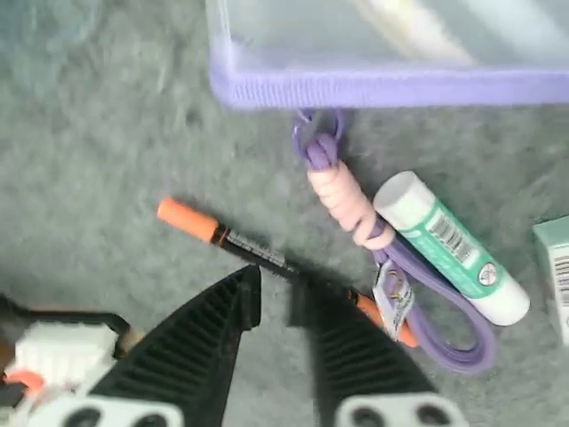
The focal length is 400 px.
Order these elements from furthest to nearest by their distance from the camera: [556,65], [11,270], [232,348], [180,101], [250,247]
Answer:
[11,270] → [250,247] → [180,101] → [556,65] → [232,348]

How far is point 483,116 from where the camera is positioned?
0.478 ft

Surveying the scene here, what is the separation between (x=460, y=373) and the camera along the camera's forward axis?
0.218 meters

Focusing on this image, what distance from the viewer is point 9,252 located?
0.210 metres

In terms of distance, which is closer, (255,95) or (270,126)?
(255,95)

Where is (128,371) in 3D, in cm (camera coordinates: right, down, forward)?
(-3.4, 3.3, 8.4)

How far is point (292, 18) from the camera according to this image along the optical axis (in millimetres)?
135

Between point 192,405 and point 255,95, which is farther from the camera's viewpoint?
point 255,95

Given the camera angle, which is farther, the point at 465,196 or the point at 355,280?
the point at 355,280

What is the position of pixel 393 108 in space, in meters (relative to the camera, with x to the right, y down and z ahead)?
(0.037, -0.039, 0.148)

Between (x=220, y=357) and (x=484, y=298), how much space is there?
12.2 cm

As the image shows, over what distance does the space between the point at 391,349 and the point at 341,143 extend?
0.088 metres

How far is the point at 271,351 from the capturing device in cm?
22.9

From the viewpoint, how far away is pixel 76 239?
0.200 metres

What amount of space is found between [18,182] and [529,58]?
8.46 inches

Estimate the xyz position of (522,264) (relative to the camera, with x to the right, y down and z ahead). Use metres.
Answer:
(0.100, 0.022, 0.177)

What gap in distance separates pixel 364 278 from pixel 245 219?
2.49 inches

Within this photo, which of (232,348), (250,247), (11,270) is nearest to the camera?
(232,348)

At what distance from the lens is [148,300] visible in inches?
8.57

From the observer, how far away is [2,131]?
171 mm

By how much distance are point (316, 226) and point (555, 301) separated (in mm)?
105

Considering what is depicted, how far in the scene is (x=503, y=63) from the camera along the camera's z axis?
5.32 inches

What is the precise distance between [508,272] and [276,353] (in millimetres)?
128
